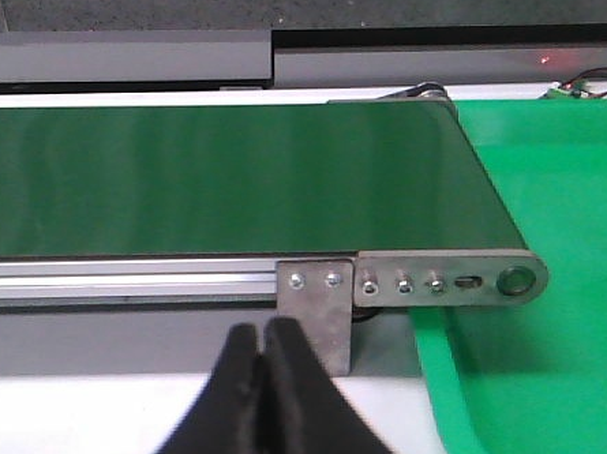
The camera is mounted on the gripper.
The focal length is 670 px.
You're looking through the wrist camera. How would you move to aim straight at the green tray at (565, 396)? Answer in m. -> 0.134m right and 0.123m down.
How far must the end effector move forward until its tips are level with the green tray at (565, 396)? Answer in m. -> 0.156m.
